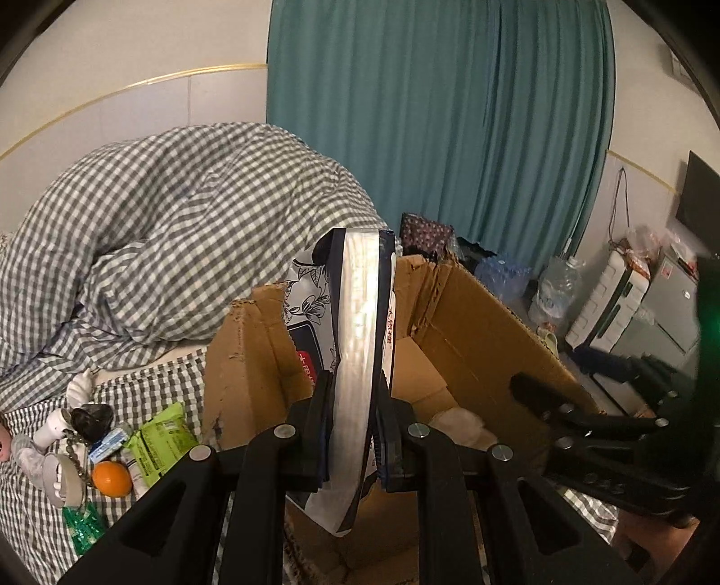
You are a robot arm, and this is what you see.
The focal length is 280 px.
is there a green packet here
Answer:
yes
At which pixel can you see the heaped checked duvet, and how far away, in feet?
Answer:
189,234, 1.0 feet
Range to the spot at 542,295?
Answer:
about 4.4 feet
Estimate how far from the lens the spot at 396,207 is.
Answer:
about 5.7 feet
